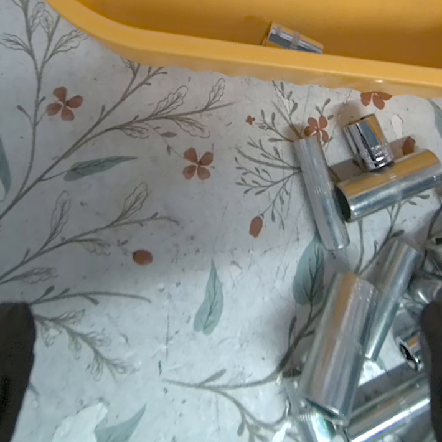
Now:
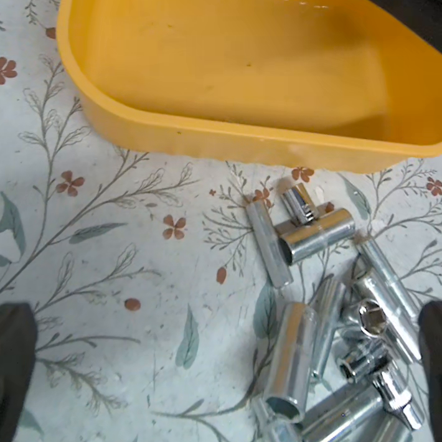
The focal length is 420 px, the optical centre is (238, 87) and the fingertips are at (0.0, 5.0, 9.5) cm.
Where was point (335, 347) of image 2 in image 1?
[397, 320]
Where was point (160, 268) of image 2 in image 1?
[178, 214]
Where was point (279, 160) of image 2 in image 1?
[344, 84]
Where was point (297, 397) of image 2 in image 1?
[340, 399]
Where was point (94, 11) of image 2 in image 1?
out of view
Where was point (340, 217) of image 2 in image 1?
[422, 163]
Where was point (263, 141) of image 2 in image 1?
[319, 73]
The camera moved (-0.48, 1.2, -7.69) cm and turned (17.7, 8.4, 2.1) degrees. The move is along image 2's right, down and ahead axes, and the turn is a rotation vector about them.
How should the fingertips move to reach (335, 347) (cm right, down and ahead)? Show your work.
Match in image 1: (397, 320)
Lens distortion: small
Without the rotation = (397, 320) rotated by (-17.7, -8.4, -2.1) degrees = (374, 505)
Disparity in y = 505 - 347 = 158 px
Pixels from centre = 505 - 87 = 418 px
Depth = (focal length * move down - pixels from centre * move ahead) / disparity = (420 * 1.2 - 418 * (-7.69)) / 158 = (504 - (-3214.42)) / 158 = 3718.42 / 158 = 23.5 cm
Right of the camera: about 5.5 cm
Down from the camera: about 13.7 cm
Offset = (right, down, depth) - fingertips = (5.5, 13.7, 23.5) - (0.0, 5.0, 9.5) = (5.5, 8.7, 14.0) cm
Is that point where the fingertips would close? no
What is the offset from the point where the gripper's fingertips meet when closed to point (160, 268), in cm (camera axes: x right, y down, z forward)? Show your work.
Match in image 1: (178, 214)
Lens distortion: small
Without the rotation = (178, 214) rotated by (-17.7, -8.4, -2.1) degrees = (106, 388)
Disparity in y = 388 - 268 = 120 px
Pixels from centre = 388 - 87 = 301 px
Depth = (focal length * move down - pixels from centre * move ahead) / disparity = (420 * 1.2 - 301 * (-7.69)) / 120 = (504 - (-2314.69)) / 120 = 2818.69 / 120 = 23.5 cm
Right of the camera: about -4.3 cm
Down from the camera: about 9.4 cm
Offset = (right, down, depth) - fingertips = (-4.3, 9.4, 23.5) - (0.0, 5.0, 9.5) = (-4.3, 4.4, 14.0) cm
Is that point where the fingertips would close? no
